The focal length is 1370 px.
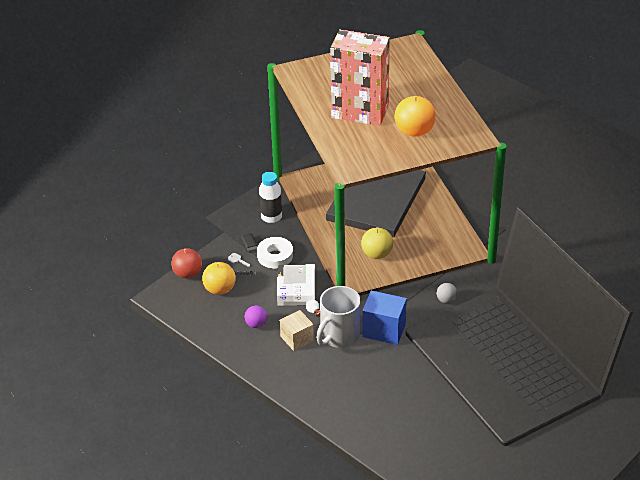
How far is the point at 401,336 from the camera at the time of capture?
8.515ft

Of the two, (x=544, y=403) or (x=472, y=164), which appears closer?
(x=544, y=403)

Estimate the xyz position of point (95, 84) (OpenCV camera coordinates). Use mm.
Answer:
(-708, -490, 4319)

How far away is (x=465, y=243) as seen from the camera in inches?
108.85

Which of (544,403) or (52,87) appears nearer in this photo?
(544,403)

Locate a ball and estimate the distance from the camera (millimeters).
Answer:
(255, 316), 2590 millimeters

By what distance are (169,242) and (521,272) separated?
1433mm

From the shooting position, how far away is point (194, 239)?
3.781m

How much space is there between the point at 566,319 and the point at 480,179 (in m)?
0.519

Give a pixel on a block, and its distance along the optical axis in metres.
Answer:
[384,317], 2.539 metres

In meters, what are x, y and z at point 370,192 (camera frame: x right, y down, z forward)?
(0.105, -0.099, 2.855)

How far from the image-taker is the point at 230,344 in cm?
259.0

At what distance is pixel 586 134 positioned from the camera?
302.9cm

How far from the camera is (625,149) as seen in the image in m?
2.988

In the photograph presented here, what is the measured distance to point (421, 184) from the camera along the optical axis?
289.3cm

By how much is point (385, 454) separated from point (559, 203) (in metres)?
0.758

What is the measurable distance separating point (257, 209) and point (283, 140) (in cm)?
124.6

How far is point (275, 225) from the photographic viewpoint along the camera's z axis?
2.831 m
